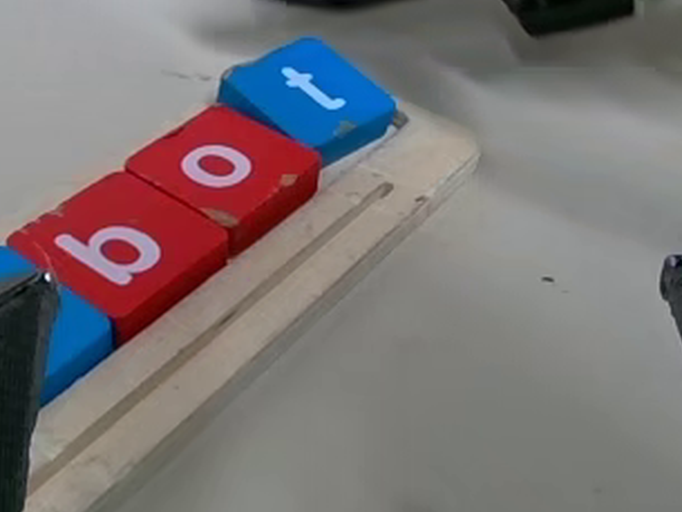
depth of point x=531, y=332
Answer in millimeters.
Estimated at 171mm.
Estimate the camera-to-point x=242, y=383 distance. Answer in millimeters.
Close to 149mm.
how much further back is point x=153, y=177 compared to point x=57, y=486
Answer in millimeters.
Roughly 46mm farther from the camera.
